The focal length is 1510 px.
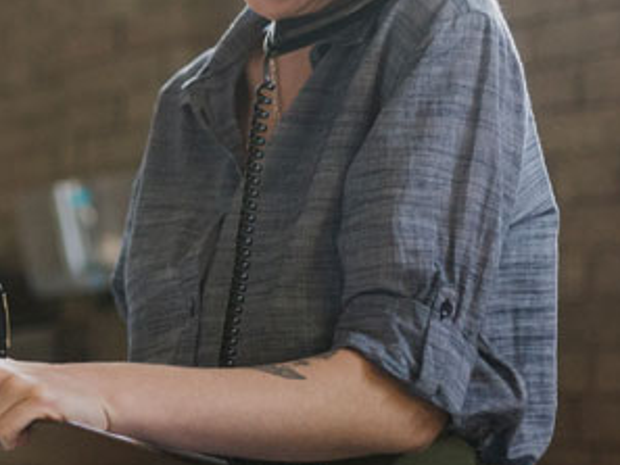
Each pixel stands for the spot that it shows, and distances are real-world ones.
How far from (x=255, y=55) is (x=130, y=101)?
3361 mm

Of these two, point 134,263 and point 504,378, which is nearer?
point 504,378

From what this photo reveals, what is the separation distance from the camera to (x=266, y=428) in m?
0.95

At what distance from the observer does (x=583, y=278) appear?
340 cm

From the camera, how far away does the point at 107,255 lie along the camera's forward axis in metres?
4.33

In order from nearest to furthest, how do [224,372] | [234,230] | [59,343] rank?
[224,372]
[234,230]
[59,343]

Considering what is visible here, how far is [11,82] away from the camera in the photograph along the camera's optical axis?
5.15 m

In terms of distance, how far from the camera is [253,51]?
122 centimetres

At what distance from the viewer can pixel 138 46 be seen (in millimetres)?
4507

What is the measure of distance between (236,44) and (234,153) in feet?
0.35

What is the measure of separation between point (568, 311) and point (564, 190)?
269 mm

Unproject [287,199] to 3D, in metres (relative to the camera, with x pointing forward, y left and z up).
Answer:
(1.11, 0.02, 0.02)

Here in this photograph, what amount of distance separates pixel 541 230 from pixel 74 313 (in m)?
3.69

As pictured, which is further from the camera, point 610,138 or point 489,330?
point 610,138

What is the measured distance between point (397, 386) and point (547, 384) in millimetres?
166

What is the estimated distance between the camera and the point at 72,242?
14.6ft

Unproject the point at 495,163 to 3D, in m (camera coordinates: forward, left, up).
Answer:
(1.03, -0.12, 0.05)

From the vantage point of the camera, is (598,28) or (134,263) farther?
(598,28)

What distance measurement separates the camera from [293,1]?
1.13m

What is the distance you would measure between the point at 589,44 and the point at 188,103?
2300 mm

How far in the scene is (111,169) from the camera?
4.60 metres

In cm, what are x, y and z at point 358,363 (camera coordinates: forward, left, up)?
(97, -3, -8)

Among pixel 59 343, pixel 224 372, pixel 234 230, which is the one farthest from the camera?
pixel 59 343
